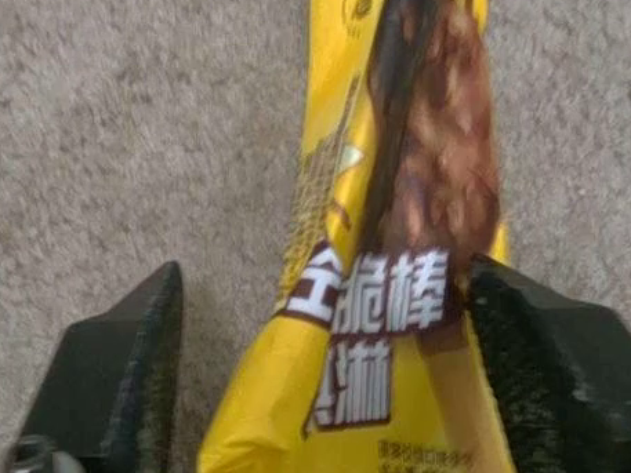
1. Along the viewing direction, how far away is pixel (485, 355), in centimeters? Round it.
approximately 12 cm
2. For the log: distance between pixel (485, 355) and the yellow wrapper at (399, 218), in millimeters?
approximately 26 mm
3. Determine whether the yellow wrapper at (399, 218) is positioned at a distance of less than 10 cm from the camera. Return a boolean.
false
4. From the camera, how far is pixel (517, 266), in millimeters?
approximately 159 mm
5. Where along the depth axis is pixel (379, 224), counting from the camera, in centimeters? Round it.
approximately 13 cm
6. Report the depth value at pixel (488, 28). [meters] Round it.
approximately 0.18 m
